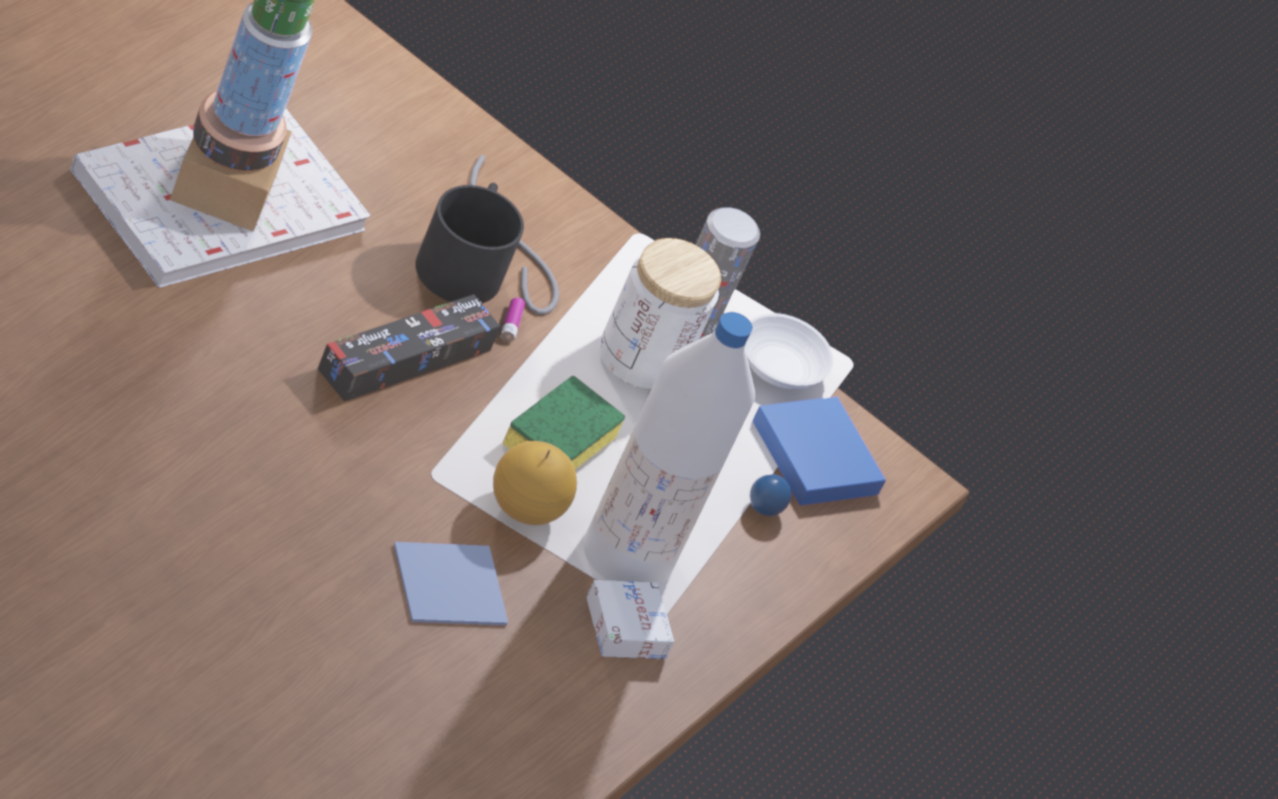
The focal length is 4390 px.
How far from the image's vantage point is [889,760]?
199.51 inches

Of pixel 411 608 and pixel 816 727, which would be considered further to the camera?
pixel 816 727

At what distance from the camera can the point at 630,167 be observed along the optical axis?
5644mm

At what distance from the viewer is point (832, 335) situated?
5.543 m

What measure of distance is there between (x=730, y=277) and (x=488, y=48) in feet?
5.099

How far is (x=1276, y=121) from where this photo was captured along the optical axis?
6145 mm

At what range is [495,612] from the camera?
394.8cm

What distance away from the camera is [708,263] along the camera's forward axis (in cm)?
417.1

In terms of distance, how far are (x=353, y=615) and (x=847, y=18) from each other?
2284 millimetres

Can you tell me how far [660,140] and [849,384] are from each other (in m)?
0.447

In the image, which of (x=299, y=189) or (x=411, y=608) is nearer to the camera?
(x=411, y=608)

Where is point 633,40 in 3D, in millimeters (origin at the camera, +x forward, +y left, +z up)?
(5823, 7, 476)

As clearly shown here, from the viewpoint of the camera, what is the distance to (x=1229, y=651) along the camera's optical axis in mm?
5373

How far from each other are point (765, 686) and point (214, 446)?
4.123ft

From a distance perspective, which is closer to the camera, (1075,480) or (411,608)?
(411,608)

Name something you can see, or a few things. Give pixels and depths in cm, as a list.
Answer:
- can (259, 77): 406.2 cm
- box (408, 348): 410.1 cm

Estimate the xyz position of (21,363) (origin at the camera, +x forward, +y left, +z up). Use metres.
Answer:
(3.982, 0.561, 0.033)

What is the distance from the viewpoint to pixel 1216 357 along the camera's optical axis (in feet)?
18.868
